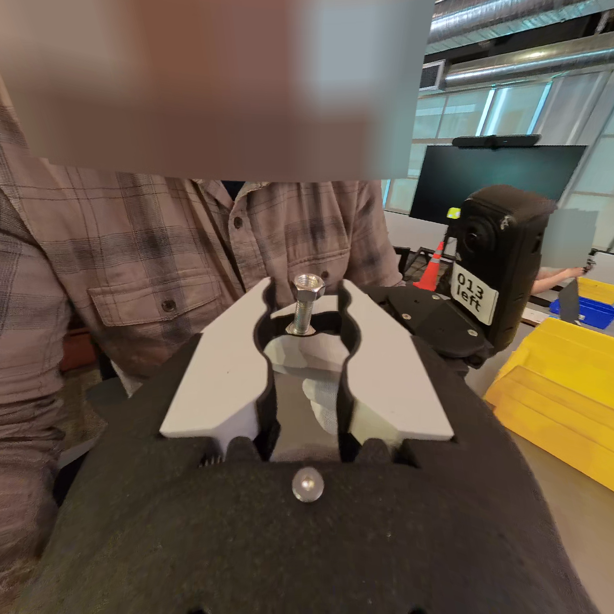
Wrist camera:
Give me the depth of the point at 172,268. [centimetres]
About 27.1 cm
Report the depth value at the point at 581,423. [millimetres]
About 284 mm
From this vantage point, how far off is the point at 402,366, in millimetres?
About 81 mm
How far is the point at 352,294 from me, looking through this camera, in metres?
About 0.116 m
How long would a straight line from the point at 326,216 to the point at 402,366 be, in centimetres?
About 30.8 cm
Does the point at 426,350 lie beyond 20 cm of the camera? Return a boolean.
False
